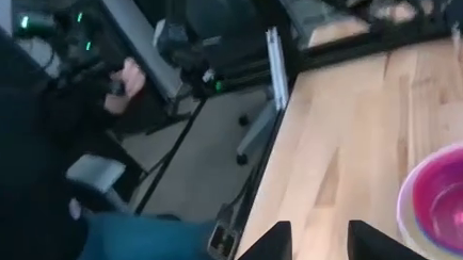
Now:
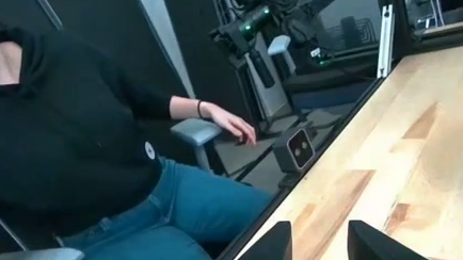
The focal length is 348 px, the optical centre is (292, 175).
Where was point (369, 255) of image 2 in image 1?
on the gripper
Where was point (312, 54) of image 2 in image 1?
[204, 80]
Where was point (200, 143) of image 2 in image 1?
[105, 189]
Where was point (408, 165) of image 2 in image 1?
[324, 246]
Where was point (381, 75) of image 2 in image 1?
[280, 105]
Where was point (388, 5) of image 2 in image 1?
[272, 28]
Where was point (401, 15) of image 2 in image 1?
[285, 34]
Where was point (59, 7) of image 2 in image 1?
out of view
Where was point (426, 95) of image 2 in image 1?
[326, 140]
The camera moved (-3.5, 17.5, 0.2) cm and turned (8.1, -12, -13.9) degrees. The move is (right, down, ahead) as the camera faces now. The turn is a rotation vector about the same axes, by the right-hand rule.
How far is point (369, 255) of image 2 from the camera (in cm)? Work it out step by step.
Same point in image 1: it moves with the camera, so can't triangulate
Depth by eye: about 8.4 cm
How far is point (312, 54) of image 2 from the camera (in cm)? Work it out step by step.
Same point in image 1: (204, 80)
Lens distortion: small
With the camera's turn undone = (204, 80) rotated by (-8.1, 12, 13.9) degrees = (298, 124)
Disparity in y = 124 - 54 = 70 px
Pixels from centre = 124 - 175 = -51 px
Depth = (focal length * move down - pixels from centre * move ahead) / disparity = (348 * 17.5 - (-51) * 0.2) / 70 = (6090 - (-10.2)) / 70 = 6100.2 / 70 = 87.1 cm
